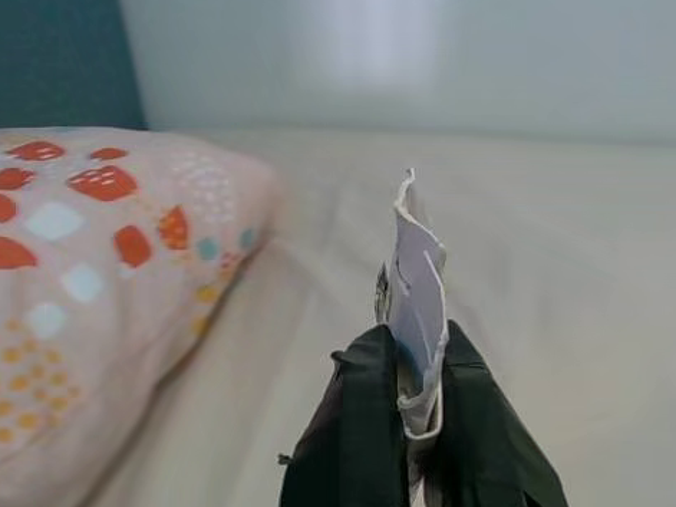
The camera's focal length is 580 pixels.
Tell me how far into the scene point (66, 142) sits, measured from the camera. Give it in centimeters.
41.4 cm
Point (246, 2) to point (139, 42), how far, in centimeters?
18.2 cm
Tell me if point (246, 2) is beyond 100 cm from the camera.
Nope
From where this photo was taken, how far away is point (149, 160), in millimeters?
422 mm
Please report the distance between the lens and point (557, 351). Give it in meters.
0.412 m
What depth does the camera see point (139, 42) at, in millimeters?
896 mm
